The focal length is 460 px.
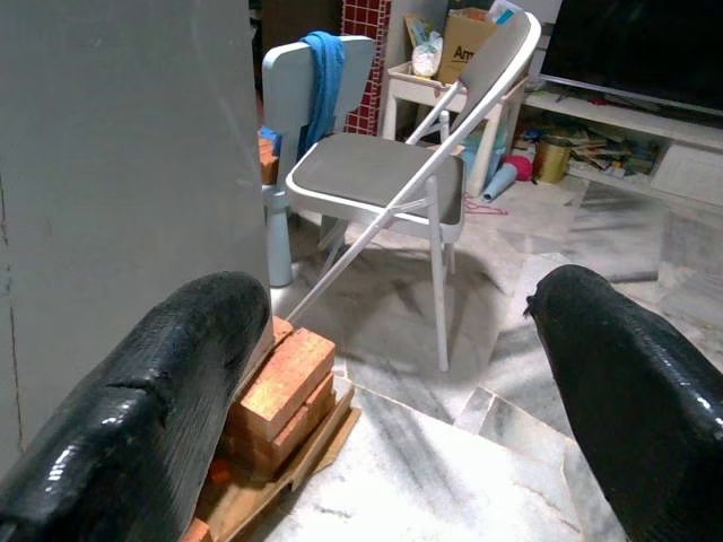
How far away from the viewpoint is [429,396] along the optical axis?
101.1 cm

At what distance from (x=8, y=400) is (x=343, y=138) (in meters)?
0.900

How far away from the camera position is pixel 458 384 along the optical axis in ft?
3.433

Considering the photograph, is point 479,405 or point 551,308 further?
point 479,405

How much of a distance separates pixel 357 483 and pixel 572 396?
85.0cm

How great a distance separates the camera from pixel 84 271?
0.393 meters

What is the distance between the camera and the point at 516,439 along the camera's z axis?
3.102ft

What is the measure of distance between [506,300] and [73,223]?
1144 mm

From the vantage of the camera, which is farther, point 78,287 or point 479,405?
point 479,405

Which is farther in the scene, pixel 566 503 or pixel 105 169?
pixel 566 503

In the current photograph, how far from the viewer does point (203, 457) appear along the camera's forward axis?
78mm

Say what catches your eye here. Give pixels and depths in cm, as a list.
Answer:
- blue cloth (325, 68): 99.0 cm

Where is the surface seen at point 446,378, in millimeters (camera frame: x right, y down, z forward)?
(199, 261, 1055)

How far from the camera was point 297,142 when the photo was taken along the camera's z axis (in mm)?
1088

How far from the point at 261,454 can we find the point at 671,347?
82.0cm

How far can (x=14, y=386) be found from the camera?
0.361m

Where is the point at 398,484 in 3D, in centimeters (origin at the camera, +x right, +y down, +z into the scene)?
(7.0, 41.0, 85.0)

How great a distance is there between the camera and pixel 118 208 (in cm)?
41.0
